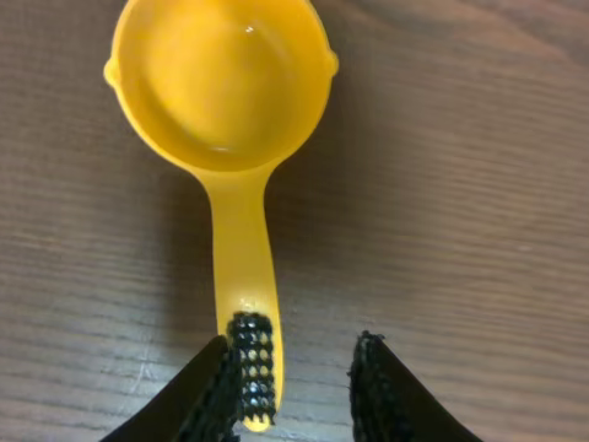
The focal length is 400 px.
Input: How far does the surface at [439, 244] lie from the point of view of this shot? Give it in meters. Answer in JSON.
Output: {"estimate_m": 0.159}
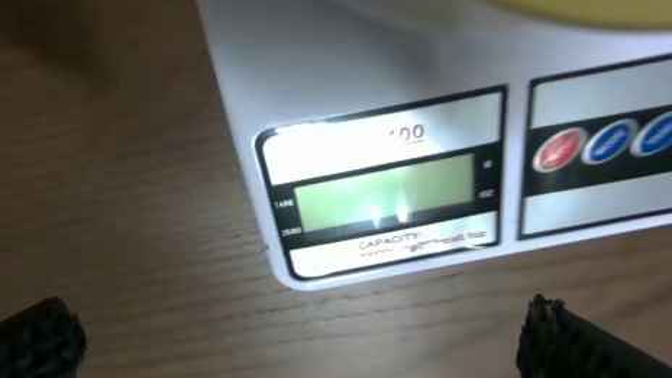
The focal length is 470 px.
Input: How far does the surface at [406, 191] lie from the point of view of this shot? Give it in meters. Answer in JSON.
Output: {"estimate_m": 0.140}
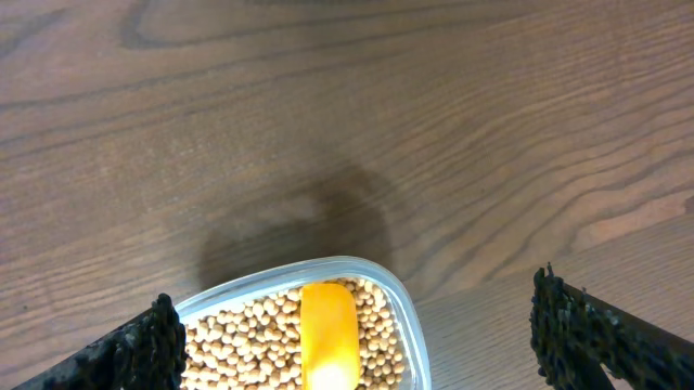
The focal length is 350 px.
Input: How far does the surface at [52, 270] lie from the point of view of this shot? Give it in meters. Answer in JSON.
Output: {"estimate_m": 0.254}
